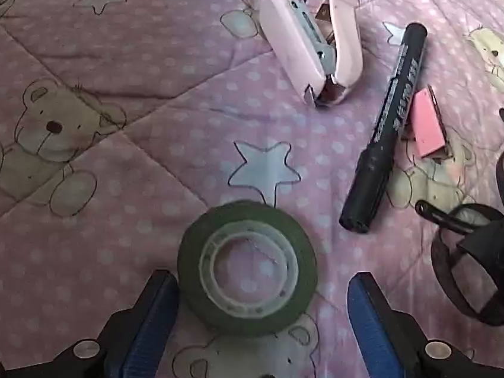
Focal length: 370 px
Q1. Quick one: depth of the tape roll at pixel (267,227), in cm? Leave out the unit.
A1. 12.9

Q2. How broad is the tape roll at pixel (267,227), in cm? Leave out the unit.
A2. 4.8

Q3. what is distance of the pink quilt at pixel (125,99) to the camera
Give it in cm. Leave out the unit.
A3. 14.1

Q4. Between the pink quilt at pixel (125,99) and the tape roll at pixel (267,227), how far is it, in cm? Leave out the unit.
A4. 7.8

